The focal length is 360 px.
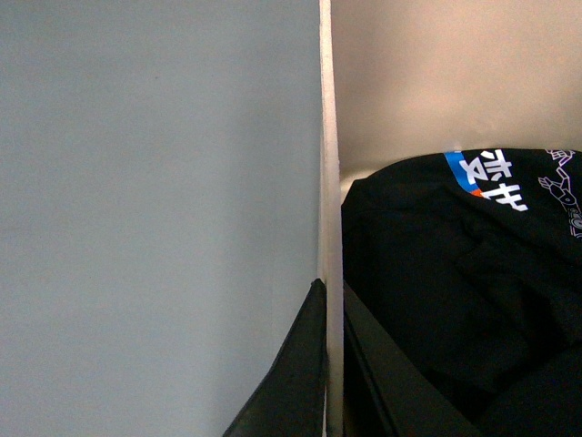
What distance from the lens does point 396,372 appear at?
6.6 cm

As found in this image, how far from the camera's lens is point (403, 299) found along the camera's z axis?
24.8 cm

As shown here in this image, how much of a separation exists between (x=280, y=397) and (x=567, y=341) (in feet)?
0.785

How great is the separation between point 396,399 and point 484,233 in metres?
0.236

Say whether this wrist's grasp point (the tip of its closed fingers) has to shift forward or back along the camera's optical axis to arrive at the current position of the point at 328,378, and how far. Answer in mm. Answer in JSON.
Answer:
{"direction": "back", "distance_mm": 27}

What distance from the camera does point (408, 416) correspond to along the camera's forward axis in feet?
0.191

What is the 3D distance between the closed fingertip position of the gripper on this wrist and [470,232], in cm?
20.3

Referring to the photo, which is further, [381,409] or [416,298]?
[416,298]

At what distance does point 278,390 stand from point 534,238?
0.258m

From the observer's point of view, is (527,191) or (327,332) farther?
(527,191)

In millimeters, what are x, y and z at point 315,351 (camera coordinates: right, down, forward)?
(5, 25, 70)

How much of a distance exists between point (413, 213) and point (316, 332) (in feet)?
0.711

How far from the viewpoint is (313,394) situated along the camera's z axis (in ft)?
0.202

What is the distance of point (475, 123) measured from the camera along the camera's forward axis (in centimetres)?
26.2

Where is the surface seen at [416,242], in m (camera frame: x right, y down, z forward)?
(0.091, 0.014, 0.264)

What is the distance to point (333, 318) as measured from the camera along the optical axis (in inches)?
3.02

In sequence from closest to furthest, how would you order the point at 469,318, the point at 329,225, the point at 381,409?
1. the point at 381,409
2. the point at 329,225
3. the point at 469,318

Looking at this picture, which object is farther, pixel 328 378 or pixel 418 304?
pixel 418 304

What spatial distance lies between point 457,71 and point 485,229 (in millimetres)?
113

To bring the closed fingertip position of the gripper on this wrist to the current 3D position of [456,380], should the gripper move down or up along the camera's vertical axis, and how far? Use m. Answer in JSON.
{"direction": "down", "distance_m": 0.078}

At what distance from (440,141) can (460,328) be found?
0.448 ft

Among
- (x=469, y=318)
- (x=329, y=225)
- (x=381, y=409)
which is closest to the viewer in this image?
(x=381, y=409)

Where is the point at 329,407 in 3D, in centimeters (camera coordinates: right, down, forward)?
(0.8, 3.7, 7.3)

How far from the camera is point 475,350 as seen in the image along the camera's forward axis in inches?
9.13

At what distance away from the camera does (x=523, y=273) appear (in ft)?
0.806

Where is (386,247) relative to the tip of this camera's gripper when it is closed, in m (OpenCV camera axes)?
(0.059, -0.002, 0.161)

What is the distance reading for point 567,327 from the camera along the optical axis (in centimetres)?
22.1
